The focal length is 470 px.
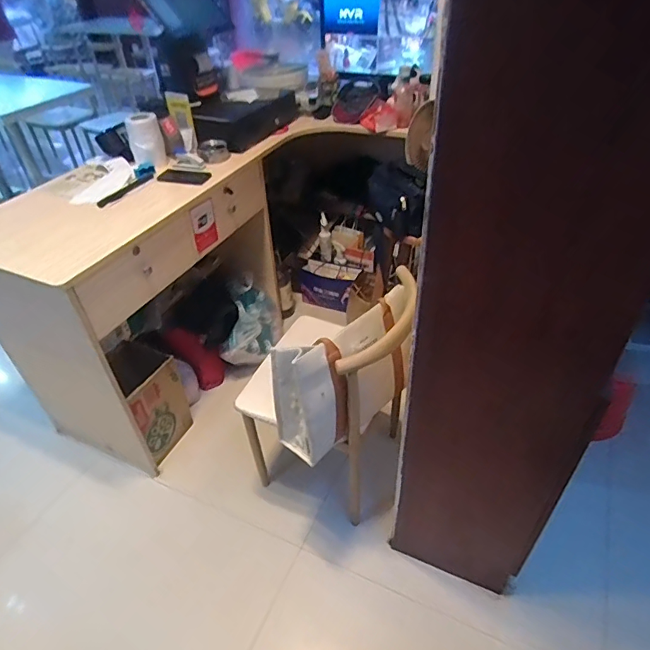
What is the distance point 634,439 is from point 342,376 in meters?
1.030

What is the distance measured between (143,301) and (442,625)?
3.565 ft

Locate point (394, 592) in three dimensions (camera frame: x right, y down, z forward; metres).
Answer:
(0.175, 0.670, 1.181)

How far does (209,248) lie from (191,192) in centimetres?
17.2

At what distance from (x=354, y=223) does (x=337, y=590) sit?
1.411 m

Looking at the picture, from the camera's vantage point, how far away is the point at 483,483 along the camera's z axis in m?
1.121

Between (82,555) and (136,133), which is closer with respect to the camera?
(82,555)

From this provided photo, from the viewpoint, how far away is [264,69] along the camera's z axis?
1.757m

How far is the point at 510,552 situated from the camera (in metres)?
1.124

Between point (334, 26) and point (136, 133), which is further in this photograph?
point (334, 26)

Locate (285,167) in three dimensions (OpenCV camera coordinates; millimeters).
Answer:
(-167, -667, 1995)

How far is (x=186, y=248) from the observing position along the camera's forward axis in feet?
4.276

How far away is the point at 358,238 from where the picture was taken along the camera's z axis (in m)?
2.062

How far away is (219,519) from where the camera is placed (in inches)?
51.35

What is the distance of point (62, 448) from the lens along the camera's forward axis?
59.62 inches

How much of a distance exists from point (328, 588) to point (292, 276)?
1.188 m

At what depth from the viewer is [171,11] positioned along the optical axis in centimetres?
136.4

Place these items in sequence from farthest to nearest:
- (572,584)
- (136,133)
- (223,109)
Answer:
(223,109) → (136,133) → (572,584)

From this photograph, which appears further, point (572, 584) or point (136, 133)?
point (136, 133)

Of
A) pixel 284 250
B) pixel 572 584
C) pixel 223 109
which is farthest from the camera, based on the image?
pixel 284 250

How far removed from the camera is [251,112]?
154.4 centimetres

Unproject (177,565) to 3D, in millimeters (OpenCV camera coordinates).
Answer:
(-370, 600, 1178)

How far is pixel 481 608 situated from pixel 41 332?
1.257m
